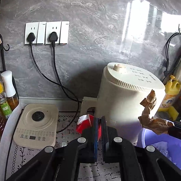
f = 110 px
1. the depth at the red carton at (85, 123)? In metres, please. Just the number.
0.131
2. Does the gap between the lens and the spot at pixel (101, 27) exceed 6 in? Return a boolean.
True
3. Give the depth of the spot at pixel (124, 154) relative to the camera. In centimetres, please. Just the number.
5.9
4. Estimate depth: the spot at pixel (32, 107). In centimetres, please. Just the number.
43.9
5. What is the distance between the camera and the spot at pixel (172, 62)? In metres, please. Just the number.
0.457
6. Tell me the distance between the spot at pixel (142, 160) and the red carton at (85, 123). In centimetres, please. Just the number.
8.6
